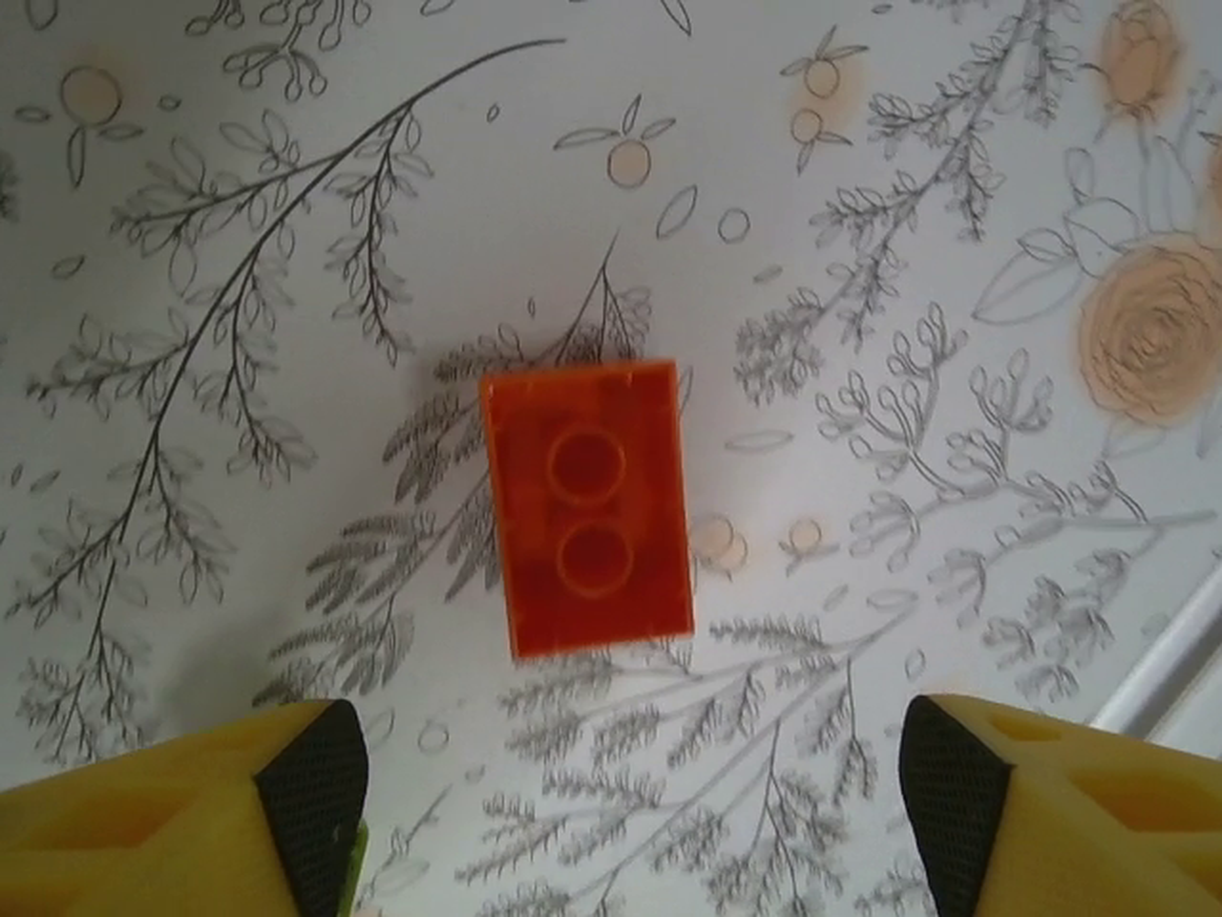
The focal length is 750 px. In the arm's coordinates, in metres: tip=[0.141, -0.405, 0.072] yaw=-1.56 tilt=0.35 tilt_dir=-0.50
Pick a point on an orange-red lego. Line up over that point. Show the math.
Orange-red lego: pixel (585, 507)
Spot straight below the gripper: (595, 633)
Gap right in the picture ~ -0.001 m
Gap up in the picture ~ 0.022 m
Picture right, in the arm's axes = (cos(yaw), sin(yaw)) = (cos(-1.56), sin(-1.56)) = (0.011, -1.000)
Picture up, in the arm's axes = (-sin(yaw), cos(yaw)) = (1.000, 0.011)
Move = gap right * picture right + gap up * picture up = -0.001 * (0.011, -1.000) + 0.022 * (1.000, 0.011) = (0.022, 0.001) m
Target = tip + move = (0.141, -0.405) + (0.022, 0.001) = (0.163, -0.404) m
Distance to move = sqrt(0.022**2 + 0.001**2) = 0.022 m
Lined up already (within 0.02 m)? 0.022 >= 0.02, so no
